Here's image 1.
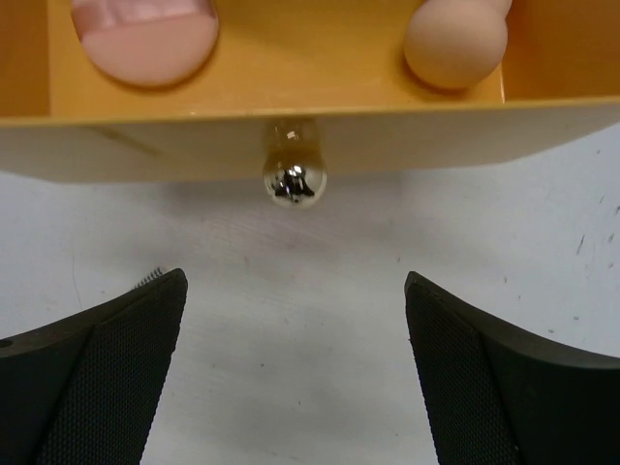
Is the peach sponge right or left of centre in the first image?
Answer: right
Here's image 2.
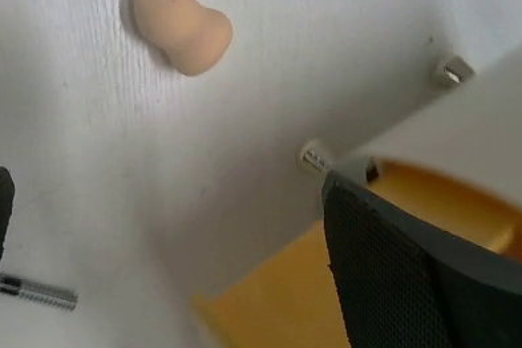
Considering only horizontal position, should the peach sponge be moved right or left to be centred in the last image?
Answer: right
